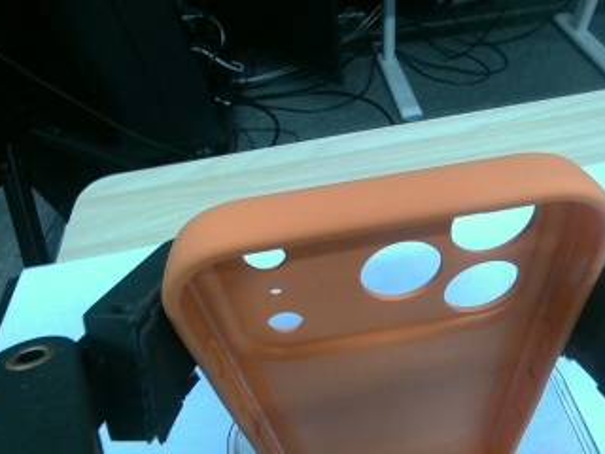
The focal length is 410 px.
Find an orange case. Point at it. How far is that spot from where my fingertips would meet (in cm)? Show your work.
Where the fingertips would meet: pixel (383, 250), depth: about 11.2 cm
Orange case: pixel (405, 373), depth: about 9.5 cm
Ahead = object depth - fingertip depth = 9.5 - 11.2 = -1.7 cm
Right of the fingertips: about 0.4 cm
Down from the fingertips: about 2.8 cm
Distance = sqrt(ahead^2 + right^2 + down^2) = sqrt((-1.7)^2 + 0.4^2 + 2.8^2) = 3.3 cm
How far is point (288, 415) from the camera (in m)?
0.100
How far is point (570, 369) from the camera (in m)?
0.189
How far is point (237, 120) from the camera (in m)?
1.409
